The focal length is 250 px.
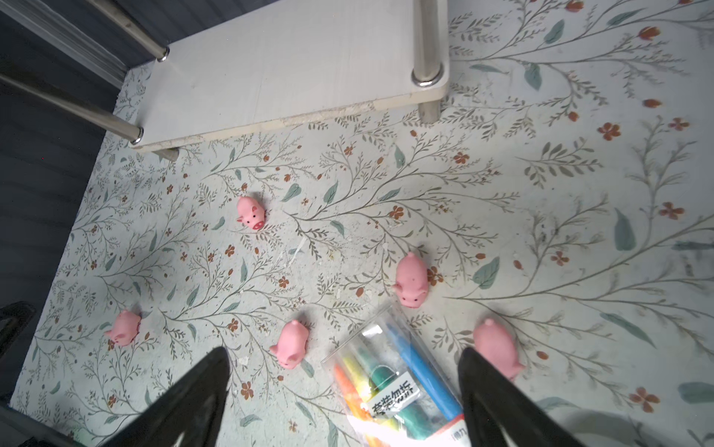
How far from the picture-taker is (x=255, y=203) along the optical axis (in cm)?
34.6

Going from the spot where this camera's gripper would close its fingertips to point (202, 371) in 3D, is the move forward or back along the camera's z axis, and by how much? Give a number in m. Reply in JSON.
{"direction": "back", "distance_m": 0.017}

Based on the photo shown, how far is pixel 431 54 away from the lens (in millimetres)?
219

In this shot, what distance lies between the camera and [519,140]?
0.859ft

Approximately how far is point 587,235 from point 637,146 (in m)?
0.089

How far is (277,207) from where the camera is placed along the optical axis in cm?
35.4

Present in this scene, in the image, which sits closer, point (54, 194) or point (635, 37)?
point (635, 37)

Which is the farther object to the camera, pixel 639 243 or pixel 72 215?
pixel 72 215

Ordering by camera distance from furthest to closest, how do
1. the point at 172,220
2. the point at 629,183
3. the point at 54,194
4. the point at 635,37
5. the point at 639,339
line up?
the point at 54,194
the point at 172,220
the point at 635,37
the point at 629,183
the point at 639,339

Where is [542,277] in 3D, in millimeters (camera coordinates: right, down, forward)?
(178, 50, 224)

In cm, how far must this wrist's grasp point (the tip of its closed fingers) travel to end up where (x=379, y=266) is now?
19.0

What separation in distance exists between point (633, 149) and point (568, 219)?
3.16 inches

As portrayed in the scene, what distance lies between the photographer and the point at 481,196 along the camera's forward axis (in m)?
0.261

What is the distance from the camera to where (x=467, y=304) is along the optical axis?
0.788ft

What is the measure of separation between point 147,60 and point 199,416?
0.885 m

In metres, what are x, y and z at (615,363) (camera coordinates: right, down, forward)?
(0.210, 0.106, 0.193)

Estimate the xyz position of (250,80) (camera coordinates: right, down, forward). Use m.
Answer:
(-0.129, -0.177, 0.346)

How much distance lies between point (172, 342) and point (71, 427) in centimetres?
22.1

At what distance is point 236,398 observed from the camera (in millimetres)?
300

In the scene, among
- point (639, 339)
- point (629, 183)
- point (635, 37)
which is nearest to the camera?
point (639, 339)

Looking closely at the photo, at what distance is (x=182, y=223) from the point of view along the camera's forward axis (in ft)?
1.367

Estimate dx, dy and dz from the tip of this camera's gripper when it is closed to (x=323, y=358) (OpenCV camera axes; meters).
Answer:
(-0.022, 0.095, 0.183)

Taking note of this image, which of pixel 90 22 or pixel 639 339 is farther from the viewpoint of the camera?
pixel 90 22

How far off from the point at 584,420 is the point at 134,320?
537 mm

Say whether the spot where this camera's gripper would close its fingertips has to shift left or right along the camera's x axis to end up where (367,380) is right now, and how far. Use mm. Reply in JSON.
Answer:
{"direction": "right", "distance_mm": 24}

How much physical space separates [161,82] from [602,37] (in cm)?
61.0

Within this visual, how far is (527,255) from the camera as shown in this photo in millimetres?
233
